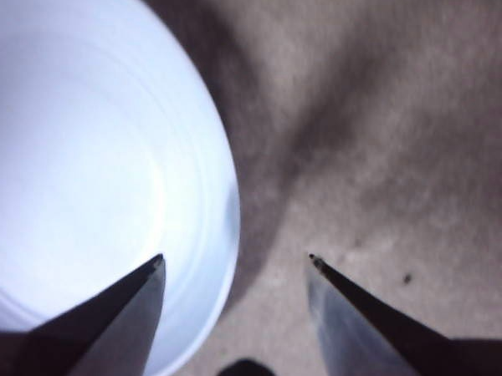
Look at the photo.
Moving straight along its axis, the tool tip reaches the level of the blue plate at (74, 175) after 6 cm.
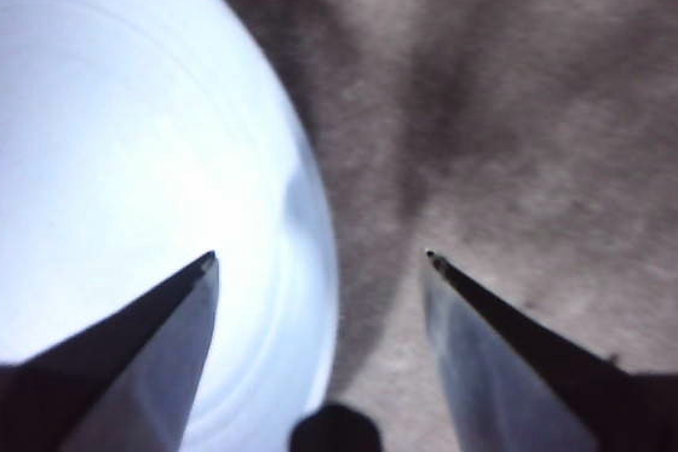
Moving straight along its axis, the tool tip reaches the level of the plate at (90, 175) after 4 cm.
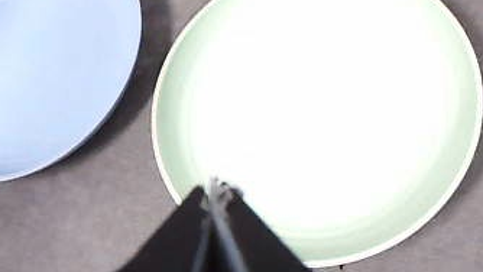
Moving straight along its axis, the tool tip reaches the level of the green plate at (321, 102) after 27 cm.
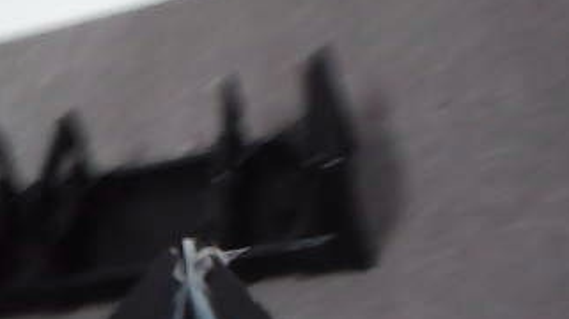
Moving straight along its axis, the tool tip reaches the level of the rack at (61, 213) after 34 cm.
